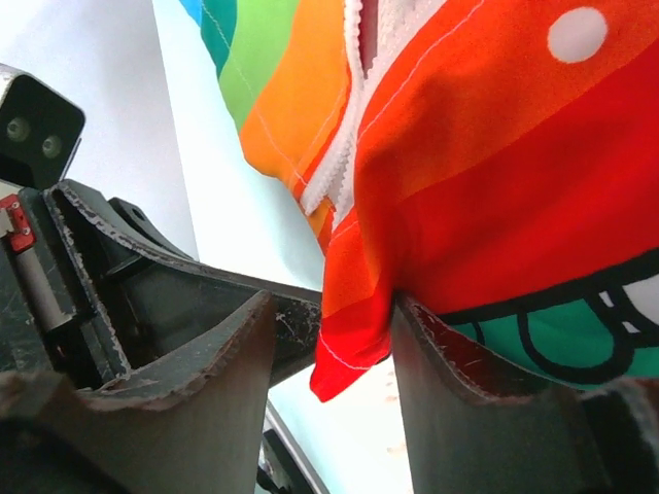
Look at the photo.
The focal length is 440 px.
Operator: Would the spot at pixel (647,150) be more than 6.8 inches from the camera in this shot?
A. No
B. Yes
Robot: A.
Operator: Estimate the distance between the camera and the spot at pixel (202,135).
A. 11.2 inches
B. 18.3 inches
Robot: A.
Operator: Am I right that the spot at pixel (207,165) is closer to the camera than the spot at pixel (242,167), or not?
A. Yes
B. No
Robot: B.
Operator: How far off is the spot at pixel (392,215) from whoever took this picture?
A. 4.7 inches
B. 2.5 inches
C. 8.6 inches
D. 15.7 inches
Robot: A.
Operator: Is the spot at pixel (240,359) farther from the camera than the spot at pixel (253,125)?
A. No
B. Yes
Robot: A.
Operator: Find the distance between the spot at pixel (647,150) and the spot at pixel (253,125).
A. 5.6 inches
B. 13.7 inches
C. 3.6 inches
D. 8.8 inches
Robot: A.
